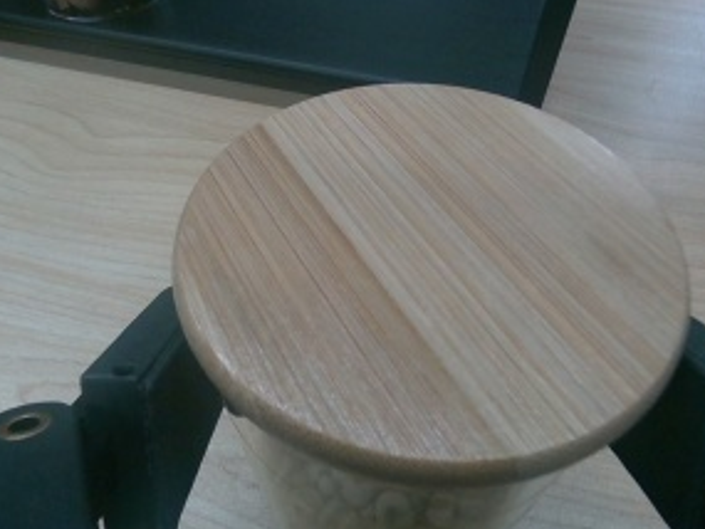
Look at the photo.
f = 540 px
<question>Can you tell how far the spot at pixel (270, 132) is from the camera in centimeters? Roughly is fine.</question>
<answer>From the lens, the spot at pixel (270, 132) is about 9 cm away.</answer>
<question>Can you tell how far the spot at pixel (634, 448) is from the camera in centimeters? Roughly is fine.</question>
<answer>From the lens, the spot at pixel (634, 448) is about 8 cm away.</answer>
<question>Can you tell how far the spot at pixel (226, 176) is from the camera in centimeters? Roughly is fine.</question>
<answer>From the lens, the spot at pixel (226, 176) is about 8 cm away.</answer>
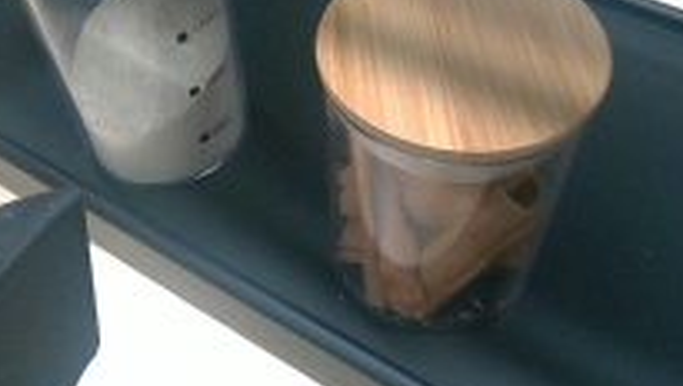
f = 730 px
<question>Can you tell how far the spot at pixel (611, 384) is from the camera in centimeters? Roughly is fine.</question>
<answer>From the lens, the spot at pixel (611, 384) is about 20 cm away.</answer>
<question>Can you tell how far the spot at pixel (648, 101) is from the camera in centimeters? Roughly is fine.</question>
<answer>From the lens, the spot at pixel (648, 101) is about 26 cm away.</answer>
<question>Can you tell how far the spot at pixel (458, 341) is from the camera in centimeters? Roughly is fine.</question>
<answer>From the lens, the spot at pixel (458, 341) is about 21 cm away.</answer>
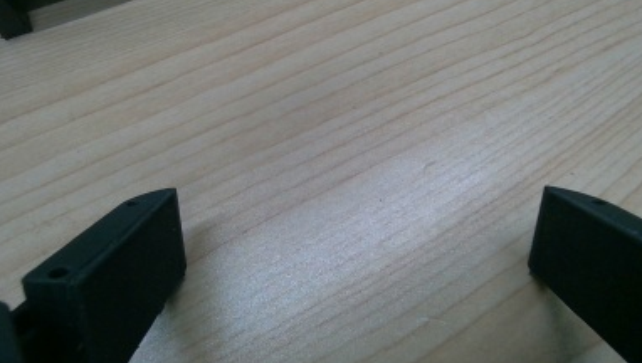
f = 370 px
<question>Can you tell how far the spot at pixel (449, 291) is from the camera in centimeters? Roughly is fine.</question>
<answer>From the lens, the spot at pixel (449, 291) is about 8 cm away.</answer>
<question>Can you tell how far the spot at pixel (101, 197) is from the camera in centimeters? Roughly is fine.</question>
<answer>From the lens, the spot at pixel (101, 197) is about 9 cm away.</answer>
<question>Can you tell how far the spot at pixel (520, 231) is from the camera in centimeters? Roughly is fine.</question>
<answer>From the lens, the spot at pixel (520, 231) is about 9 cm away.</answer>
